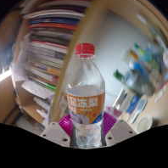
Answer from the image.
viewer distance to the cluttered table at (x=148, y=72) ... 11 inches.
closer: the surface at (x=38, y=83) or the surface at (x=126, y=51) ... The surface at (x=38, y=83).
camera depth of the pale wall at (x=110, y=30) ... 16 inches.
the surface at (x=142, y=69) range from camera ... 12 inches.
